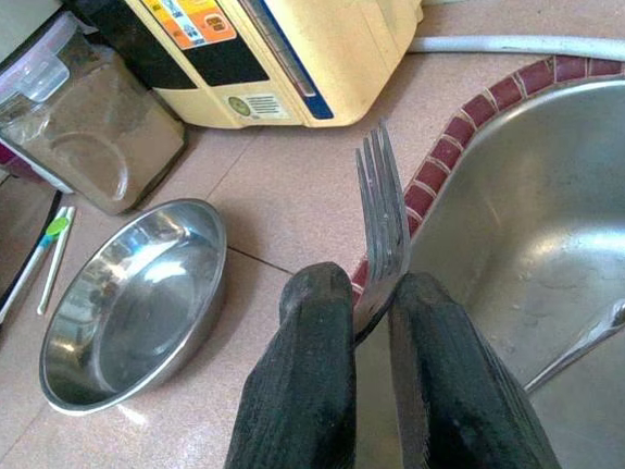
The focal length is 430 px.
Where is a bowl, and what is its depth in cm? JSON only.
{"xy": [138, 309], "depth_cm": 33.5}
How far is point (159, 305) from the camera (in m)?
0.327
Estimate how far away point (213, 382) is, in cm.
26.1
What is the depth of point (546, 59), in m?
0.267
